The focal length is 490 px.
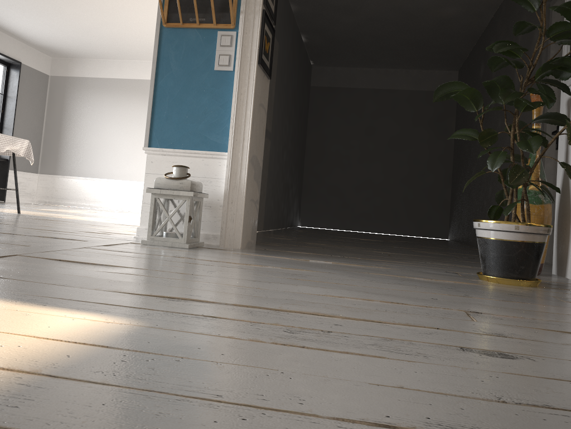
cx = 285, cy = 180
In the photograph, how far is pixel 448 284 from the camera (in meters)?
2.16

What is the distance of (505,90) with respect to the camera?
7.82 ft

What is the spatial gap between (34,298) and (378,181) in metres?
8.05

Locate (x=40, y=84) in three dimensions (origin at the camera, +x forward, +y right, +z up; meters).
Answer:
(9.88, -4.89, 1.92)

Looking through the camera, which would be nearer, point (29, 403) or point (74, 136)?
point (29, 403)

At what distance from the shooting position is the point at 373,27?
7131 mm

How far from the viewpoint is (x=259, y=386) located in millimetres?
718

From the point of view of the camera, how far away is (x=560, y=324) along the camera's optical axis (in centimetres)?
140

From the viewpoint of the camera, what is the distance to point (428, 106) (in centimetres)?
885

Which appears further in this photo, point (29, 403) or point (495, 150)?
point (495, 150)

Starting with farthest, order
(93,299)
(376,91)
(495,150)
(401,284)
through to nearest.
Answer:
(376,91), (495,150), (401,284), (93,299)

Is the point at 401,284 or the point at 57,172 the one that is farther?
the point at 57,172

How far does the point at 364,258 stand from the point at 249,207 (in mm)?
803

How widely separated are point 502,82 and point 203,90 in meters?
1.78

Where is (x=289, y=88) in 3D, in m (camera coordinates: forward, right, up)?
(6.94, 0.05, 1.29)

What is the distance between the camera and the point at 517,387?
805 millimetres

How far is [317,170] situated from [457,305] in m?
7.54

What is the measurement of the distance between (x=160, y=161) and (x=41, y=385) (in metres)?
2.63

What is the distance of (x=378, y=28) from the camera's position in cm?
716

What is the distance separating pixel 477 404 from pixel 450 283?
1566mm

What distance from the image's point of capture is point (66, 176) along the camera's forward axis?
986cm

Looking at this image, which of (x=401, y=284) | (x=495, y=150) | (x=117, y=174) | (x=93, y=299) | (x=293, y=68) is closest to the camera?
(x=93, y=299)

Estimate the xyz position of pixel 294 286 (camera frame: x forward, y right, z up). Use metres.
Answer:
(1.69, 0.03, -0.36)
